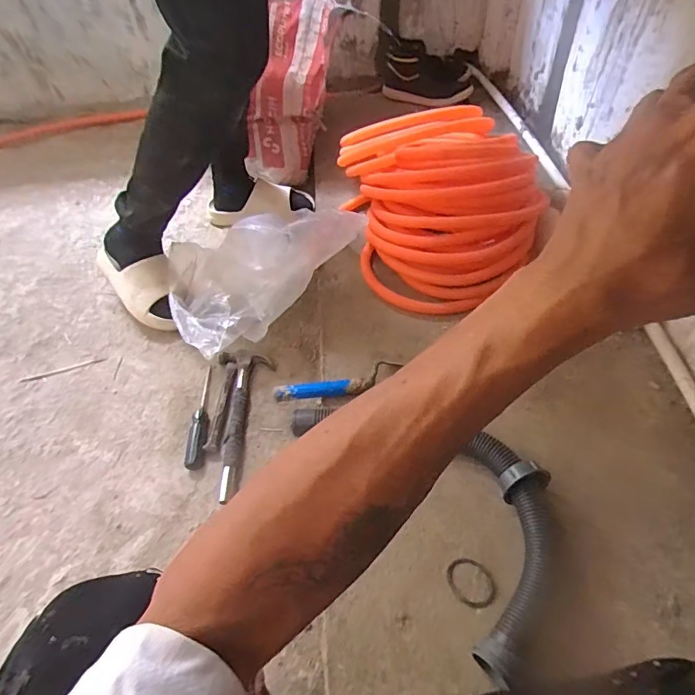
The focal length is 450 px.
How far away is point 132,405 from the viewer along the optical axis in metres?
0.836

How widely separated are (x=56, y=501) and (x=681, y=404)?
99.7cm

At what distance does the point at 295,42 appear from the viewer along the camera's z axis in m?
1.116

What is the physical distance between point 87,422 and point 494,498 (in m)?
0.717

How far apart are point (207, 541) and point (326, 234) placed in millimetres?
793

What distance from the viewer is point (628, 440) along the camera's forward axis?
26.58 inches

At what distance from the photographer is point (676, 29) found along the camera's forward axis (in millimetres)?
720

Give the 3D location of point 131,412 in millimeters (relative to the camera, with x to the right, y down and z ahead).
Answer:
(-391, 119, 825)

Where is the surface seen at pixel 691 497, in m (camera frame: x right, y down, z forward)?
(0.470, 0.205, 0.621)

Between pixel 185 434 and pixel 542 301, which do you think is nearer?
pixel 542 301

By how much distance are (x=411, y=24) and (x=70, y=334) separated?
4.633 feet

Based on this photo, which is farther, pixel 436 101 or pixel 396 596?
pixel 436 101

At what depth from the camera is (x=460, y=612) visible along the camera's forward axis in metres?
0.563

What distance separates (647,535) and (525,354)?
573 mm

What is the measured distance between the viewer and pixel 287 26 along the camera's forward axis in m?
1.089

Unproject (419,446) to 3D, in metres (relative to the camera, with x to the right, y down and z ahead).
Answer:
(0.031, 0.043, 0.194)

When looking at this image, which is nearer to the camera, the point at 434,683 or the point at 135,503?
the point at 434,683

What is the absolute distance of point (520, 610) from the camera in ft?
1.760

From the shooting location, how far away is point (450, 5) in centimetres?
145.2

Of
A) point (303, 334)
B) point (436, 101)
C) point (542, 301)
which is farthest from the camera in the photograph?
point (436, 101)

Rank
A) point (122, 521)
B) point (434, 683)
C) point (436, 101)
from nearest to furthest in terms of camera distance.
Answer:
point (434, 683), point (122, 521), point (436, 101)

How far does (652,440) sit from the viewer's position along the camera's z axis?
2.204 ft

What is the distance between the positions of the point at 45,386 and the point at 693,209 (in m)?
1.047
